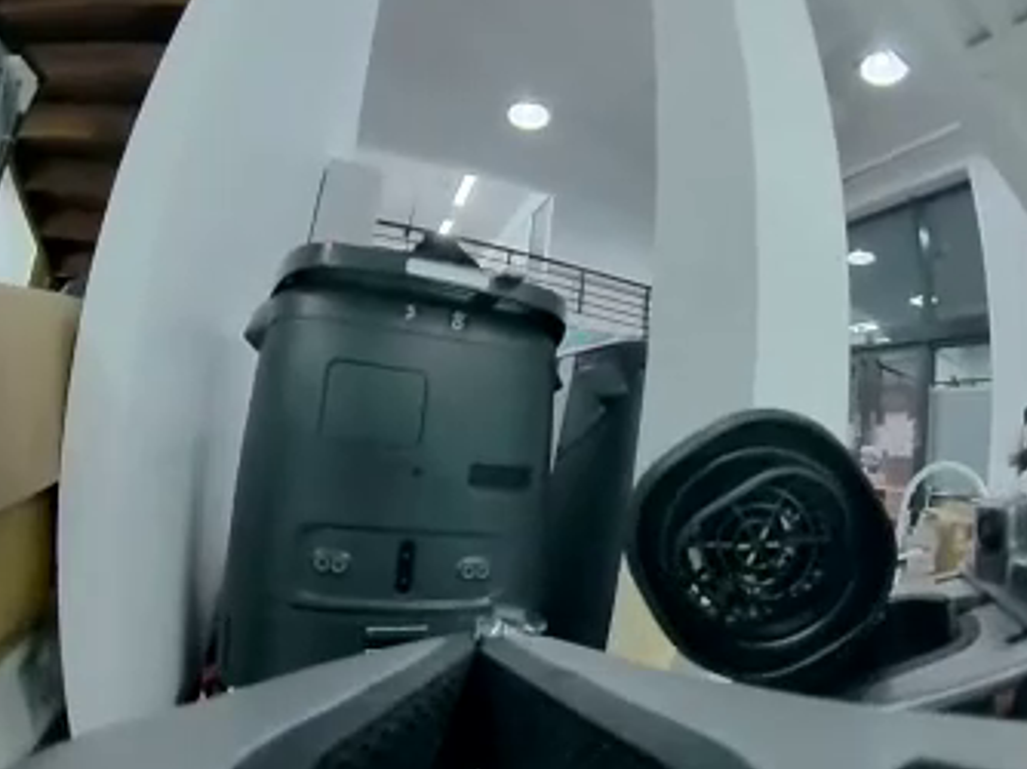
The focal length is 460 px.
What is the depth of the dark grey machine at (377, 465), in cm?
77.4
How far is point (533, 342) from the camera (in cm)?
80.0
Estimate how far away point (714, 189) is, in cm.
59.4
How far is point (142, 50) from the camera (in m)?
1.245
